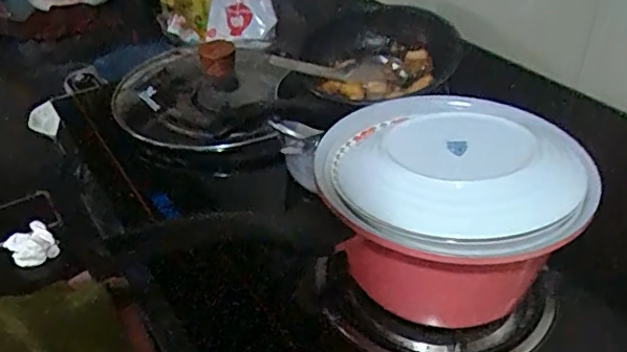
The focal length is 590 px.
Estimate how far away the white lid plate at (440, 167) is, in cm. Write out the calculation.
Endpoints: (313, 165), (601, 186)
Actual size ≈ 21.4 cm
Size in the image = sqrt((601 - 313)^2 + (186 - 165)^2) = 289 px
Distance = focal length * actual size / size in the image = 590 * 21.4 / 289 = 43.7 cm
